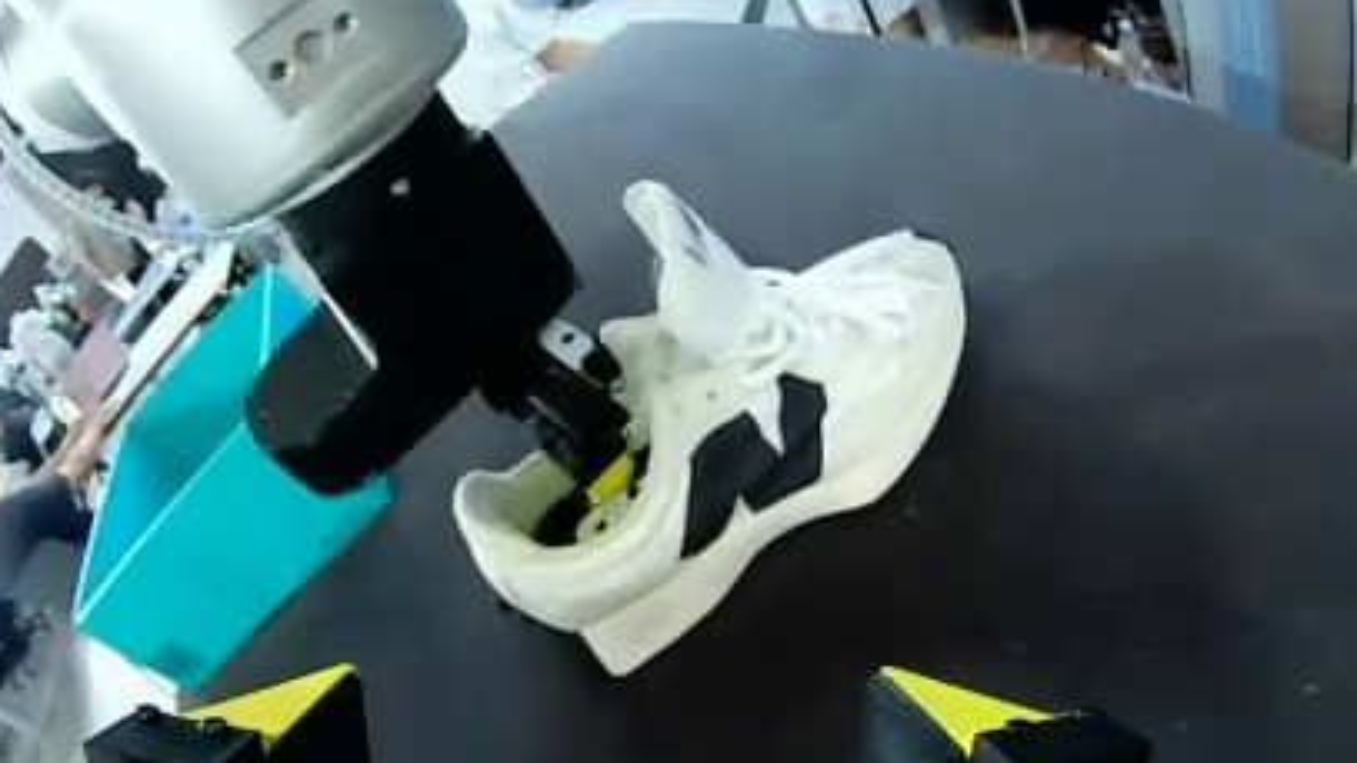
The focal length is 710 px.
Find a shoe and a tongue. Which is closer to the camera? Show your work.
Shoe: pixel (785, 394), depth ≈ 31.0 cm
Tongue: pixel (705, 288), depth ≈ 27.9 cm
Depths: 27.9 < 31.0
Answer: tongue
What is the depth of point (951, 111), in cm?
48.3
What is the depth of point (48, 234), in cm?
501.0
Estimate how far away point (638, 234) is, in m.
0.601
